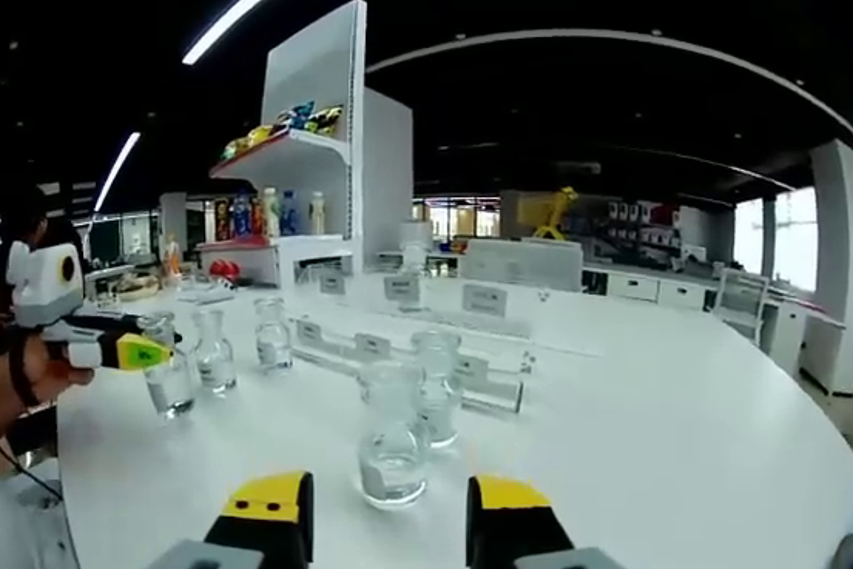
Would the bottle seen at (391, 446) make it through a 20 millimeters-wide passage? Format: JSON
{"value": false}

